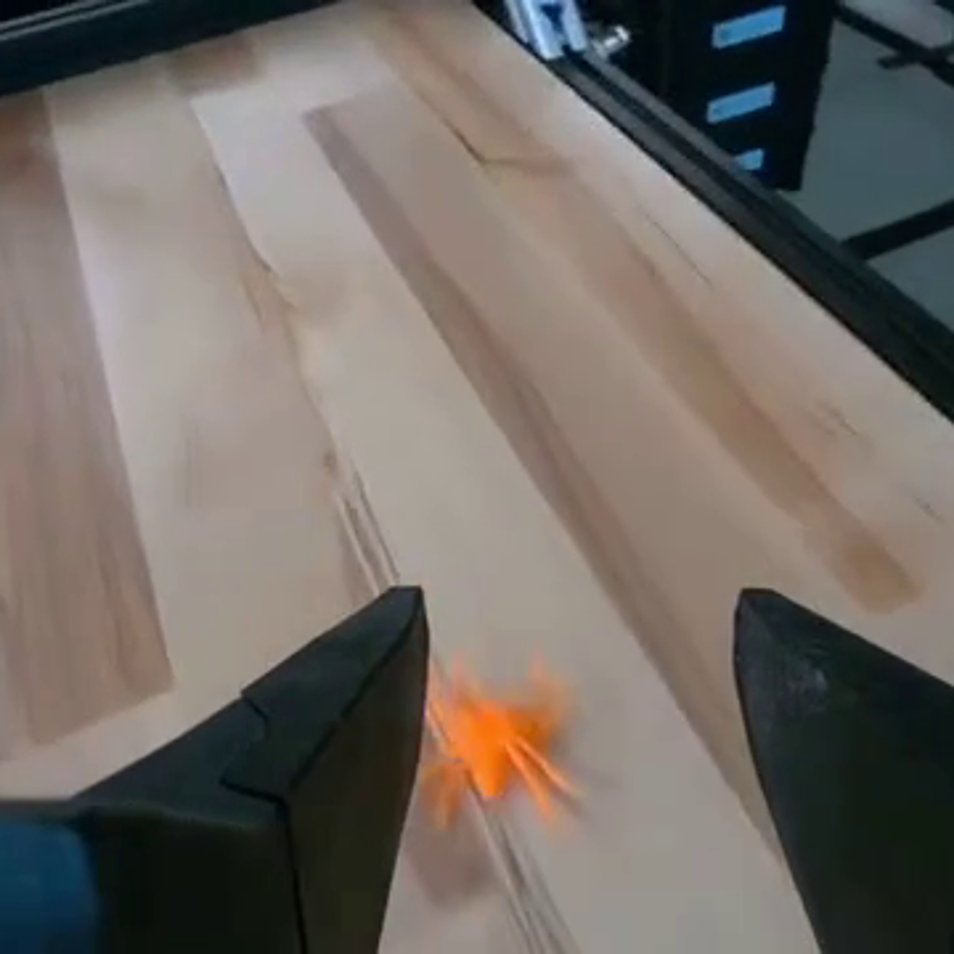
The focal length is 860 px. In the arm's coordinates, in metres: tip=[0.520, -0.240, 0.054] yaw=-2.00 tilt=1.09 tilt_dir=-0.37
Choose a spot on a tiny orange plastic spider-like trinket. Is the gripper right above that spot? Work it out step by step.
Tiny orange plastic spider-like trinket: pixel (494, 743)
Spot straight below the gripper: (604, 816)
Gap right in the image: about -0.020 m
Gap up in the image: about 0.014 m
Image right, in the arm's axes = (cos(yaw), sin(yaw)) = (cos(-2.00), sin(-2.00)) = (-0.416, -0.909)
Image up, in the arm's axes = (-sin(yaw), cos(yaw)) = (0.909, -0.416)
Move = gap right * image right + gap up * image up = -0.020 * (-0.416, -0.909) + 0.014 * (0.909, -0.416) = (0.021, 0.012) m
Goal = tip + move = (0.520, -0.240) + (0.021, 0.012) = (0.541, -0.228) m
Length of the move = sqrt(0.021^2 + 0.012^2) = 0.024 m
Lined up (within 0.02 m)? 0.024 >= 0.02, so no
